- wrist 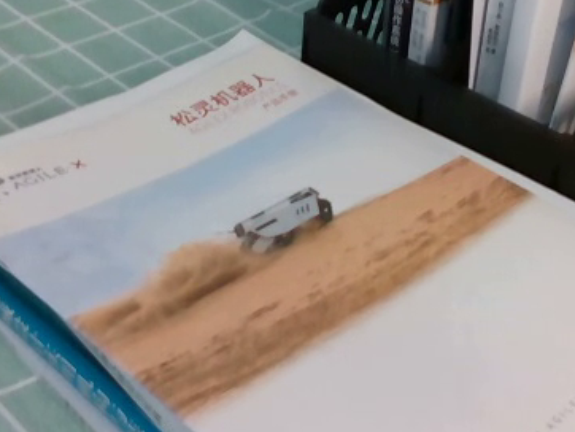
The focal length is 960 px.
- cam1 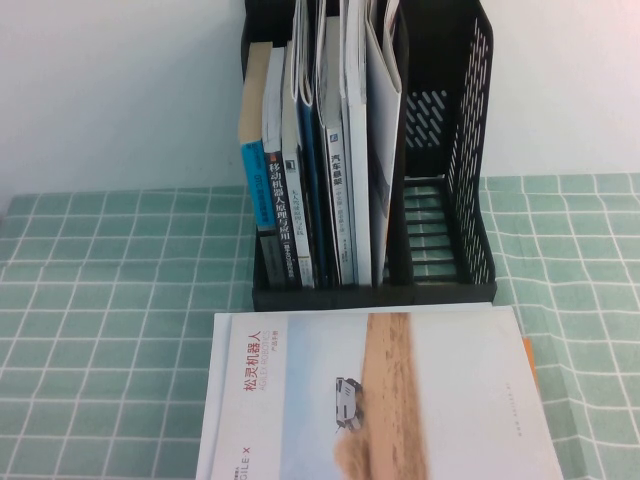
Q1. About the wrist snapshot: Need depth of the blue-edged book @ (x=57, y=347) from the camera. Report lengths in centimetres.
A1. 38.4cm

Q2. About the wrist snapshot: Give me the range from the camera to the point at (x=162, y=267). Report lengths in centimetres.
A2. 39.8cm

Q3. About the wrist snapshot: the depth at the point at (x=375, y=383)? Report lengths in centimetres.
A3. 34.8cm

